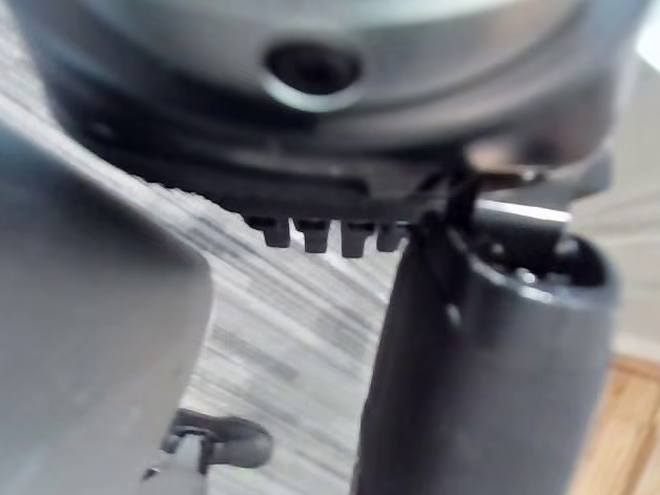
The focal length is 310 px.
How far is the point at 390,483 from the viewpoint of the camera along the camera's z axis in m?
0.060

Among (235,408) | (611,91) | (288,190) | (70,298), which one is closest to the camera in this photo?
(611,91)

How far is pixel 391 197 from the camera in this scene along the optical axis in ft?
0.216

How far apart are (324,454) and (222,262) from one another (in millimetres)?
430

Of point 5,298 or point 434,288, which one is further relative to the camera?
point 5,298

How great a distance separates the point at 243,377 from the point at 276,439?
5.61 inches

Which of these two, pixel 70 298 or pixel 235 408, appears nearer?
pixel 70 298

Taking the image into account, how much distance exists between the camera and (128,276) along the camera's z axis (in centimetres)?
10.5

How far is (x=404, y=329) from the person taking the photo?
0.196 ft

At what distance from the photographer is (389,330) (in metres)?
0.064

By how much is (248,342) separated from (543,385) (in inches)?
22.66

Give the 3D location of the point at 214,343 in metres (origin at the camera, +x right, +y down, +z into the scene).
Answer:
(-0.205, 0.171, 0.558)

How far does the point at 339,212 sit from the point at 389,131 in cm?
3.0

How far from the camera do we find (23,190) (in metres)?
0.094

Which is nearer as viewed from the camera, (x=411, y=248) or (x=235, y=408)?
(x=411, y=248)

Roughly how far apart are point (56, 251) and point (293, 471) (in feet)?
2.209

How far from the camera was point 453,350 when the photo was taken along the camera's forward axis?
0.050 meters

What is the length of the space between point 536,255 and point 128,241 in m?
0.120

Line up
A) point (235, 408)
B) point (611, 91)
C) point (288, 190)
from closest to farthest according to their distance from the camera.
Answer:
1. point (611, 91)
2. point (288, 190)
3. point (235, 408)

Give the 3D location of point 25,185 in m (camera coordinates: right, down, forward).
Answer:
(-0.089, -0.018, 0.095)

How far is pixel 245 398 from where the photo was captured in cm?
57.2

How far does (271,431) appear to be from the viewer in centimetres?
58.2

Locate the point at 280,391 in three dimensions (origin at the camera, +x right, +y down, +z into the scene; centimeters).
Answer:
(-9.4, 27.4, 58.3)
